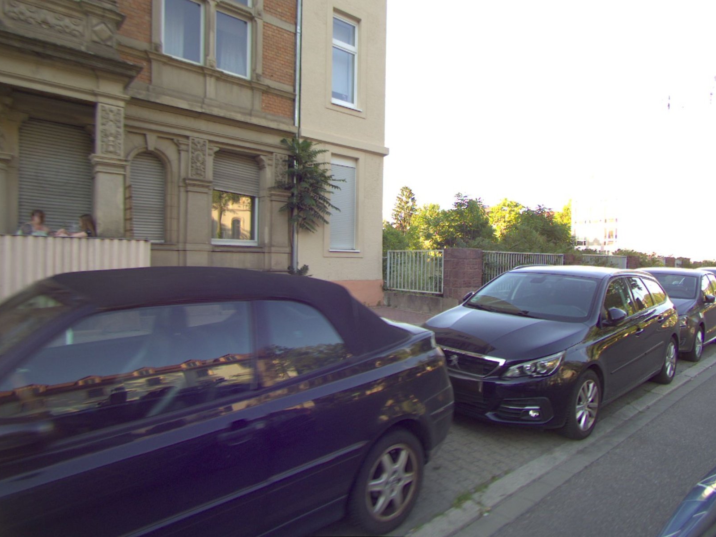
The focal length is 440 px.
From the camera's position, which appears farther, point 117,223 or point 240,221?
point 240,221

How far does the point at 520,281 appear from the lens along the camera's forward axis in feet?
19.4

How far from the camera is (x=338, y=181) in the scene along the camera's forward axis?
11.8 m

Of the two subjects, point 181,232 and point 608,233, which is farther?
point 608,233

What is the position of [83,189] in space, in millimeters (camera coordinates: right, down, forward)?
(-5271, -1454, 8484)

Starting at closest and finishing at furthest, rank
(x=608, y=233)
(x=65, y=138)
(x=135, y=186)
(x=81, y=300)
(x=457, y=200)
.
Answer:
(x=81, y=300), (x=65, y=138), (x=135, y=186), (x=457, y=200), (x=608, y=233)

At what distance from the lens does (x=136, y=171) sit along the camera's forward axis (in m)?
9.03

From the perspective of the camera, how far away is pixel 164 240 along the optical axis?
9287mm

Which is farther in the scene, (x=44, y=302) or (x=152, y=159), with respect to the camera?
(x=152, y=159)

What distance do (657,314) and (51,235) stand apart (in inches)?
328

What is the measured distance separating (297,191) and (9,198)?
552 centimetres

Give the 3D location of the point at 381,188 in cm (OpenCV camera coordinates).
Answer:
(66, -219, 1261)

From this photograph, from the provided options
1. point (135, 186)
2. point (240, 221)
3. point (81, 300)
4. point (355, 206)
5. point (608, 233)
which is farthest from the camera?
point (608, 233)

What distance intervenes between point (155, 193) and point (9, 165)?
2.45 m

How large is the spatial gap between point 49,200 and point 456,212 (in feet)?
96.1

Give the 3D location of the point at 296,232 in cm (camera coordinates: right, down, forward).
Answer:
(-151, -84, 1086)

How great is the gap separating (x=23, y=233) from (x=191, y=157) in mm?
3637

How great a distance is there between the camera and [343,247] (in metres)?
12.0

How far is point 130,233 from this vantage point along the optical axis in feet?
27.1

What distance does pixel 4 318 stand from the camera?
5.60 feet

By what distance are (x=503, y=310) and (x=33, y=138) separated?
8481mm

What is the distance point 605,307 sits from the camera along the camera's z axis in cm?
542

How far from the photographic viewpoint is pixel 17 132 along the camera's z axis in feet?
25.2
